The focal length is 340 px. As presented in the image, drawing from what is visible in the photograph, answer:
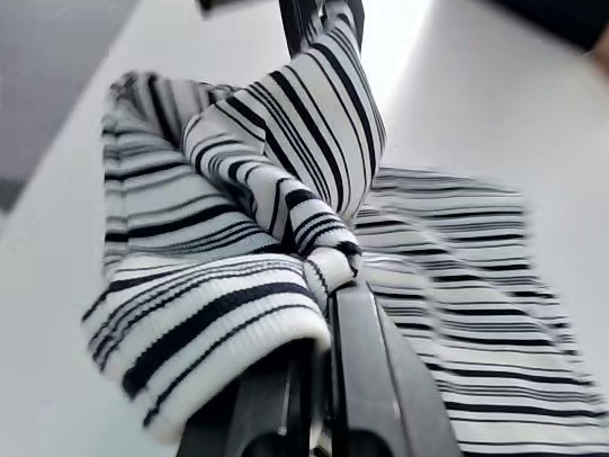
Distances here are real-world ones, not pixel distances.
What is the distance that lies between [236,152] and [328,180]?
3.8 cm

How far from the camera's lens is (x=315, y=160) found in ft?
0.427

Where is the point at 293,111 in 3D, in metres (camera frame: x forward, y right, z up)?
(0.127, -0.004, 0.041)

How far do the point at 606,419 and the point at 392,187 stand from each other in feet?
0.591

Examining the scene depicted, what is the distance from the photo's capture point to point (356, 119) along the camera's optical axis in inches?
5.34

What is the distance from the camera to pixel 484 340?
0.178m

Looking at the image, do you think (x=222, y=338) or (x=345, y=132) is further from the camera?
(x=345, y=132)

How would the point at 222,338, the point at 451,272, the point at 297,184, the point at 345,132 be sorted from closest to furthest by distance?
the point at 222,338, the point at 297,184, the point at 345,132, the point at 451,272

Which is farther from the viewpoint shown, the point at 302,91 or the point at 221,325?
the point at 302,91

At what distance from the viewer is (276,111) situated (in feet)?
0.407

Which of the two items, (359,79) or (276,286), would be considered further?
(359,79)

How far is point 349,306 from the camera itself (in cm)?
6.8

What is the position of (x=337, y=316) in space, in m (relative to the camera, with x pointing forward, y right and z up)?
(0.066, 0.006, -0.018)

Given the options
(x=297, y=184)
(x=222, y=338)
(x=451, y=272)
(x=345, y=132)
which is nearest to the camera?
(x=222, y=338)

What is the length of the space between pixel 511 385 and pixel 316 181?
14.5 cm

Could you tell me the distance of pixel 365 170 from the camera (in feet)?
0.467

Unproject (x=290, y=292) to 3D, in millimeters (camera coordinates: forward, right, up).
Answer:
(66, -3, -12)

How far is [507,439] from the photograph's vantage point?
0.147 meters

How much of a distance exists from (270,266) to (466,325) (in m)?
0.154

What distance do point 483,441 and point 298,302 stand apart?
14.2 centimetres

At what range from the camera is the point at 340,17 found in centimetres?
14.0

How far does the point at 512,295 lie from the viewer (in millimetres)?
201

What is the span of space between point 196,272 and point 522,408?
0.583 feet
